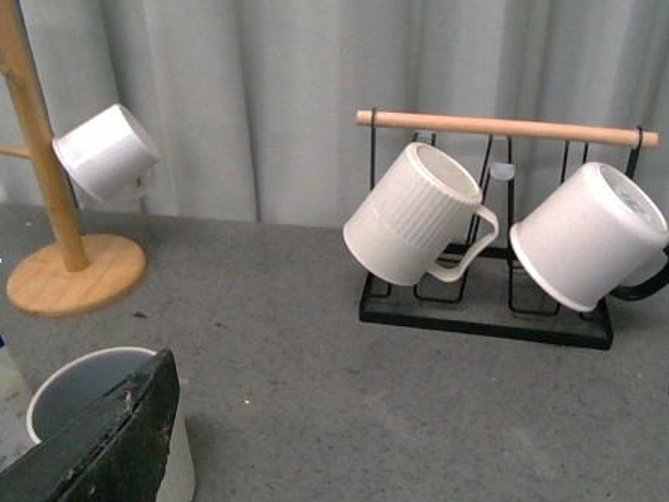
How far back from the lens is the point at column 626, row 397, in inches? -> 18.3 inches
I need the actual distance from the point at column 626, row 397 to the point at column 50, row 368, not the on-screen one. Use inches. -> 18.5 inches
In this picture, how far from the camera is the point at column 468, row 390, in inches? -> 18.8 inches
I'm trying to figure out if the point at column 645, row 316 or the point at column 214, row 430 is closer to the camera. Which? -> The point at column 214, row 430
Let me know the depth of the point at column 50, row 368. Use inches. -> 20.1 inches
